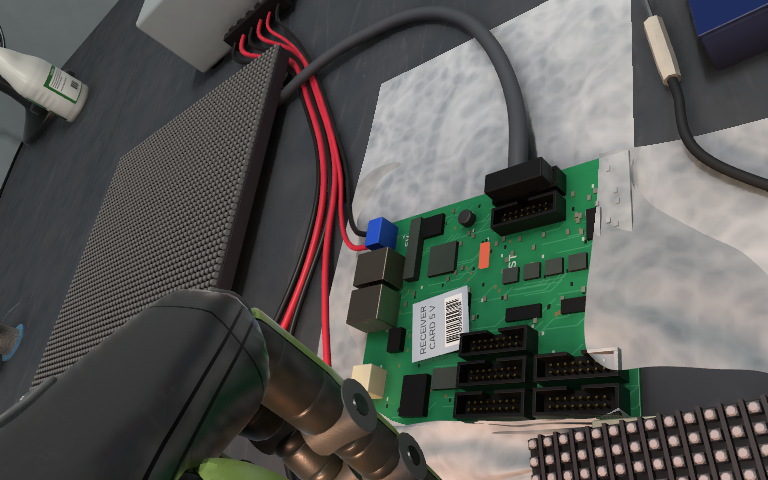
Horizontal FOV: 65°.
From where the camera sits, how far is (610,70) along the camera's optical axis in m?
0.24

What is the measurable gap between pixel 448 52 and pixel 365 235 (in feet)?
0.38

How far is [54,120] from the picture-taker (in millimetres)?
1099

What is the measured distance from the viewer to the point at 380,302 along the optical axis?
0.25 metres

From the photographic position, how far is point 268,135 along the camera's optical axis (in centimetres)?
41.2

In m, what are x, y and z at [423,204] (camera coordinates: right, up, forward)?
(0.019, 0.017, 0.286)

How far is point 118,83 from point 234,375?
0.86m

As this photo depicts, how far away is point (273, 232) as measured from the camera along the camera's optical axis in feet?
1.23

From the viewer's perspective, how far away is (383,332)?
263 millimetres

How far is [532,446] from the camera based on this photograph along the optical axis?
0.17m

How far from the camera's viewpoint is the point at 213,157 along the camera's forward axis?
0.43m

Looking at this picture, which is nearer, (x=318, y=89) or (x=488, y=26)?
(x=488, y=26)

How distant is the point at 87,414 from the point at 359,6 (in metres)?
0.39

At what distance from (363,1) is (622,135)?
262mm

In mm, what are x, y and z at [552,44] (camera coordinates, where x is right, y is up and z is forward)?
(77, 89, 273)

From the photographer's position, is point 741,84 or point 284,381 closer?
point 284,381

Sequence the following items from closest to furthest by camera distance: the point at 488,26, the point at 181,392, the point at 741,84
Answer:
the point at 181,392 < the point at 741,84 < the point at 488,26

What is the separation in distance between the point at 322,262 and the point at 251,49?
1.015 ft

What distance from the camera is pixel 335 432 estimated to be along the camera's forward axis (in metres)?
0.16

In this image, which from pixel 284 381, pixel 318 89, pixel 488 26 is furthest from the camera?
pixel 318 89

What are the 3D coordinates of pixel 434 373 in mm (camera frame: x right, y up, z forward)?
(19, -51, 231)

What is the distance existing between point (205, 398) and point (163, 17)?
1.677ft
